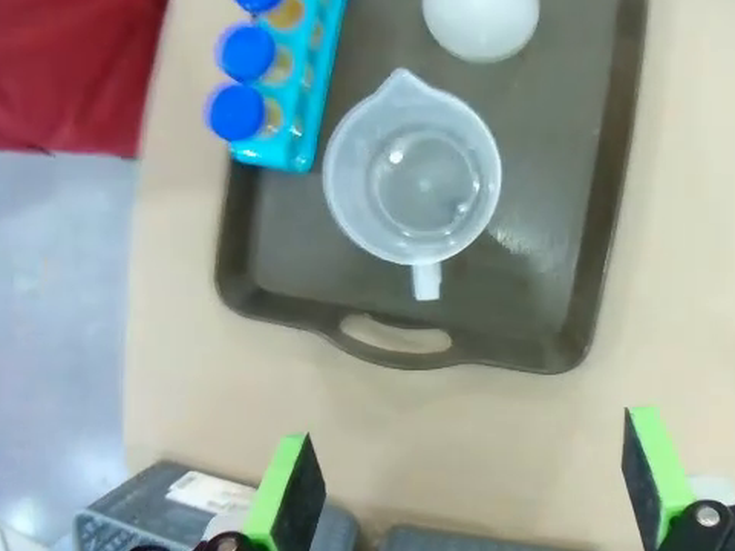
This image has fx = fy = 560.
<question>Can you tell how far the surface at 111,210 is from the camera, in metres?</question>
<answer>~1.468 metres.</answer>
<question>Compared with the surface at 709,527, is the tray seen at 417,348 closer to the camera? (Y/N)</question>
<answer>N.</answer>
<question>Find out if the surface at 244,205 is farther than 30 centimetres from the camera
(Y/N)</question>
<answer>Y.</answer>
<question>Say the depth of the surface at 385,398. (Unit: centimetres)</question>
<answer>~43.7 centimetres.</answer>
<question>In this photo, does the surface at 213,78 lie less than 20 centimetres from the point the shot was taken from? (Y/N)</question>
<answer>N.</answer>
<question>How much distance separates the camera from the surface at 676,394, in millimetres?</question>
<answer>~399 millimetres.</answer>
